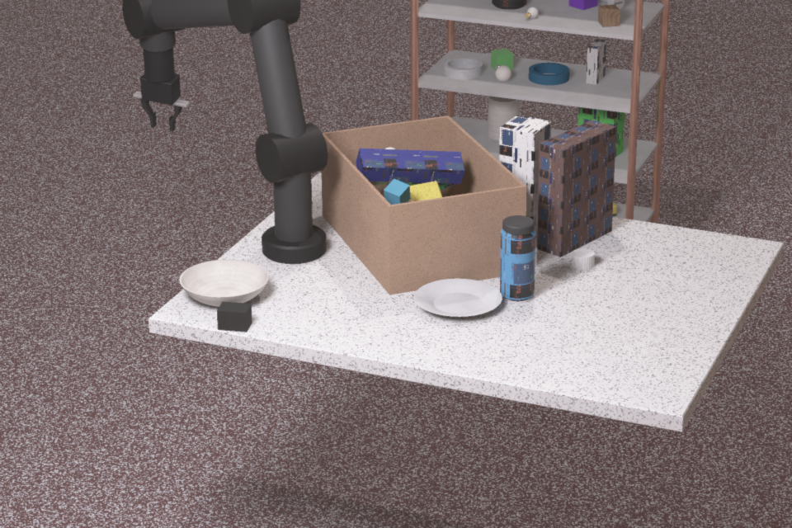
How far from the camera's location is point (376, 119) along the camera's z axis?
633.3 cm

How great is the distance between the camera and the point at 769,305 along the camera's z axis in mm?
5130

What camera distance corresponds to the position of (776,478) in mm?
4371

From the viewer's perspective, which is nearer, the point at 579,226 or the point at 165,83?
the point at 579,226

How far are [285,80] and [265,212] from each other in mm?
2002

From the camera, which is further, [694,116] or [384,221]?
[694,116]

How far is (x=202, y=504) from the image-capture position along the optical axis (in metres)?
4.29

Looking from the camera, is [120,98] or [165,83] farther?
[120,98]

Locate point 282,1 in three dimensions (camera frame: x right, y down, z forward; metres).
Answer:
(-0.201, -0.466, 3.669)

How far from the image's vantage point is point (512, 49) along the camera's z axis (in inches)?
272.51

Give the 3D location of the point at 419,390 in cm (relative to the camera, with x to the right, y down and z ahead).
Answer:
(5.4, 29.0, 473.5)

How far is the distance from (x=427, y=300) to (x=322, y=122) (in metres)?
2.75

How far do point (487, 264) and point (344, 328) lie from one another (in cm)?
32.1

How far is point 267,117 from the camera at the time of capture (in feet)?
12.20

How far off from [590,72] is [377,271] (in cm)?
145.3

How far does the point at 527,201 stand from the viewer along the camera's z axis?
387.2 cm

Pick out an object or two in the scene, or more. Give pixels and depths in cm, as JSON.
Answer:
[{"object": "block", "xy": [234, 317], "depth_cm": 351.9}, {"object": "cube", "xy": [397, 192], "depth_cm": 371.9}]

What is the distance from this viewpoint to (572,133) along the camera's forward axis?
12.427ft
